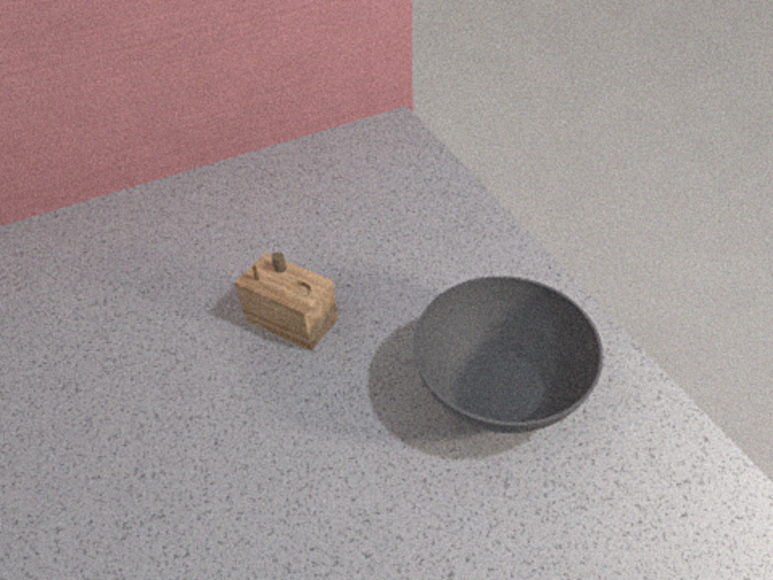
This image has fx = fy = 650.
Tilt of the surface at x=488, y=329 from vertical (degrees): 40
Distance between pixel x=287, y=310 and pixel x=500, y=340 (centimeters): 24.1
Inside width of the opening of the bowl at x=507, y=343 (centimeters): 18.5
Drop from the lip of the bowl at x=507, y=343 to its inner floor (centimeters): 7.5
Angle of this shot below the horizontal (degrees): 47
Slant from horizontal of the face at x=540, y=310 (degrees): 63
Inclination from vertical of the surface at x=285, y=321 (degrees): 0
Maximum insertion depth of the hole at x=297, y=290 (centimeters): 0.7
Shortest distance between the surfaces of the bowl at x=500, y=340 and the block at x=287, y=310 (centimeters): 11.8
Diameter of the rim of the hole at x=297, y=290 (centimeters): 2.8
